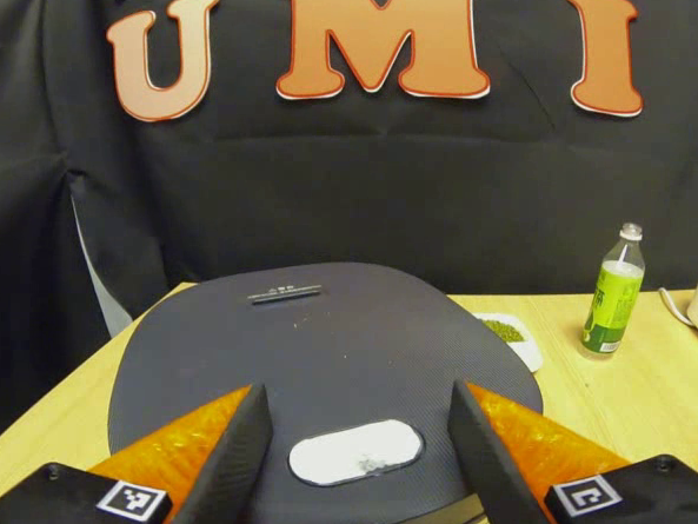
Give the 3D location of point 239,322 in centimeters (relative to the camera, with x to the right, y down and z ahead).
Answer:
(-7.0, 4.4, 23.2)

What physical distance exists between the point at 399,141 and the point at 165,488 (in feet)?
2.023

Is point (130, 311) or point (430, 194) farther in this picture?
point (130, 311)

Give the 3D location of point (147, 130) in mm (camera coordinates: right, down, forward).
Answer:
(-438, -321, 686)

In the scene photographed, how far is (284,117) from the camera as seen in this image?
1.999ft

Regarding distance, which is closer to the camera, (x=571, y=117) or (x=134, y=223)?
(x=571, y=117)

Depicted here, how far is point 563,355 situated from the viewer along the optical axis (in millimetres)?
450

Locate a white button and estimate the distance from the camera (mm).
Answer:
(354, 451), 136 mm

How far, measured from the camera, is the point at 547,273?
654 millimetres

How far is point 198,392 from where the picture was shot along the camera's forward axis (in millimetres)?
169

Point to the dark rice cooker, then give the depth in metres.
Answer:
[327, 352], 0.201 metres

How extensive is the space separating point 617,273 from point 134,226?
1.021 meters

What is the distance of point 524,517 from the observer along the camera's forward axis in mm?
66

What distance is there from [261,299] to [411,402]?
14.0 centimetres

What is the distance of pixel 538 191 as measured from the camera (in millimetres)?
593

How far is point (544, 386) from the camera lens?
393mm

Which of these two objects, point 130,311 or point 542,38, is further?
point 130,311

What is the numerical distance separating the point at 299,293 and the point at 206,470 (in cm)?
18.0

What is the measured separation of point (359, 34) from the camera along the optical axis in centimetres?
51.8
